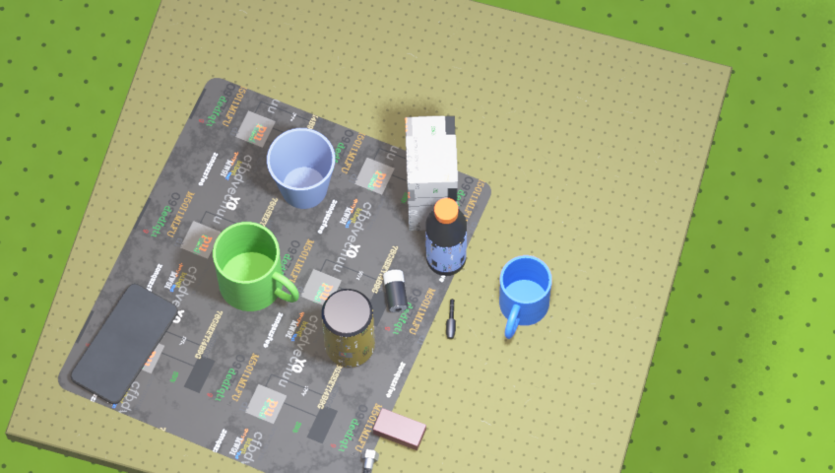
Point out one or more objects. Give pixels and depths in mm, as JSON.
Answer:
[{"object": "box", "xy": [429, 166], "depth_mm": 3823}, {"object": "plug", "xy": [451, 321], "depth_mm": 3900}]

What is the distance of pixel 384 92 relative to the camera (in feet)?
13.26

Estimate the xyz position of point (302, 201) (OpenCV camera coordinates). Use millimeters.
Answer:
(-152, -46, 3940)

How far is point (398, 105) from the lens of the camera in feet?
13.23

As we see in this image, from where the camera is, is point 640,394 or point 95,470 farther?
point 95,470

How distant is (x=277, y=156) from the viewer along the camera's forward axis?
3935 mm

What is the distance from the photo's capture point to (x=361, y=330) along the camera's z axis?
3782 mm

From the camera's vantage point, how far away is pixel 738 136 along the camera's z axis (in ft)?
15.78

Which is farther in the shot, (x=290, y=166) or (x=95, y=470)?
(x=95, y=470)

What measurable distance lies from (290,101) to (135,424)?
500 millimetres

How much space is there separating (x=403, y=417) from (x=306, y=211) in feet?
1.07

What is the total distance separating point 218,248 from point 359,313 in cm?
21.7

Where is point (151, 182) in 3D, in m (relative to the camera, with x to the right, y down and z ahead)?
(-0.358, -0.072, 3.994)

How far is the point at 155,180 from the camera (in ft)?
13.11

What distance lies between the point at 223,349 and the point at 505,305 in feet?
1.23

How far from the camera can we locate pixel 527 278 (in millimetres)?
3925

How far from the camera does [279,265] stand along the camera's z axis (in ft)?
12.67
